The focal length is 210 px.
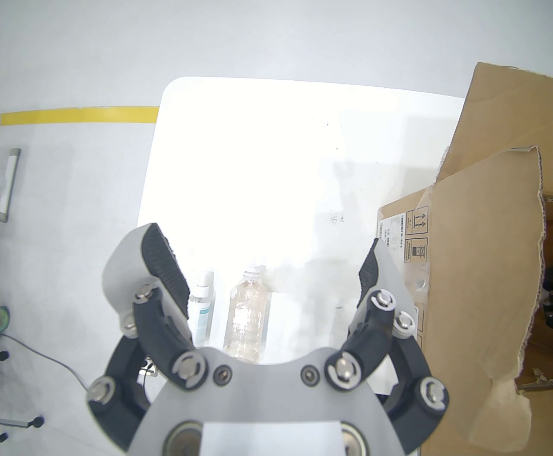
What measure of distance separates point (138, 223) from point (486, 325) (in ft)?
1.774

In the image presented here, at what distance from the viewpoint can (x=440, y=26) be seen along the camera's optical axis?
3.340 ft

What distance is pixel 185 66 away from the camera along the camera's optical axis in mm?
1126

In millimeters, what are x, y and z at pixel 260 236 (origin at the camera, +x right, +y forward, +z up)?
(-17, 409, -13)

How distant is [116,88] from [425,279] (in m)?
1.693

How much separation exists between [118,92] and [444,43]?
1.886 meters

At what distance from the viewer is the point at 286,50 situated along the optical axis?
1.077 meters

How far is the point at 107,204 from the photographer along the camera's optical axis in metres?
1.116

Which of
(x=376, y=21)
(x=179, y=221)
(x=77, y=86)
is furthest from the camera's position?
(x=77, y=86)

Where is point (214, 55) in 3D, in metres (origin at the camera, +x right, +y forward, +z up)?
(-0.307, 1.112, 0.980)

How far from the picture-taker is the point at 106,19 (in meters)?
1.199

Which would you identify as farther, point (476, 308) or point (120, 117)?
point (120, 117)

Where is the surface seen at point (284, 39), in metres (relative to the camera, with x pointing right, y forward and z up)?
(0.084, 1.082, 1.050)

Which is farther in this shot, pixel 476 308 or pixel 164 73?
pixel 164 73

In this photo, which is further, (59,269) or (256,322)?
(59,269)

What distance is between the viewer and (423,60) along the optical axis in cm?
101.5

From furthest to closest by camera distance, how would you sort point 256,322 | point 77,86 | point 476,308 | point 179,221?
point 77,86, point 179,221, point 256,322, point 476,308

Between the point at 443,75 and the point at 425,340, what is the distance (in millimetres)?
1434

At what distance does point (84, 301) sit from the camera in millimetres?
1083

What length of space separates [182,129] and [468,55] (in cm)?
158.9

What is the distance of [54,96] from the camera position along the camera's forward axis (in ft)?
3.927

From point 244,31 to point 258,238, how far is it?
133.9cm

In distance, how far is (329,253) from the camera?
1.291 ft
